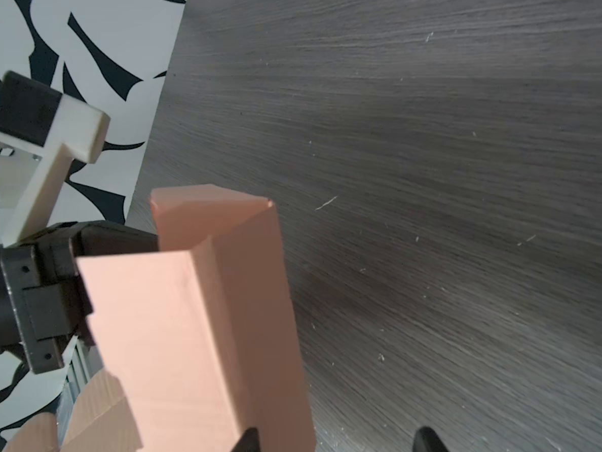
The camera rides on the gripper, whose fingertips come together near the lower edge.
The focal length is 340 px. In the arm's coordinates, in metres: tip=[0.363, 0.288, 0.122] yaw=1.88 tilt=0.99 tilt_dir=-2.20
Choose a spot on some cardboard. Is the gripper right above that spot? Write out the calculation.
Cardboard: pixel (193, 327)
Where the gripper would land: (475, 402)
Offset right in the picture ≈ -0.020 m
Offset up in the picture ≈ 0.029 m
Picture right, in the arm's axes = (cos(yaw), sin(yaw)) = (cos(1.88), sin(1.88)) = (-0.304, 0.953)
Picture up, in the arm's axes = (-sin(yaw), cos(yaw)) = (-0.953, -0.304)
Move = offset right * picture right + offset up * picture up = -0.020 * (-0.304, 0.953) + 0.029 * (-0.953, -0.304) = (-0.022, -0.028) m
Goal = tip + move = (0.363, 0.288) + (-0.022, -0.028) = (0.341, 0.260) m
Length of the move = sqrt((-0.022)^2 + (-0.028)^2) = 0.036 m
Lined up (within 0.02 m)? 0.036 >= 0.02, so no
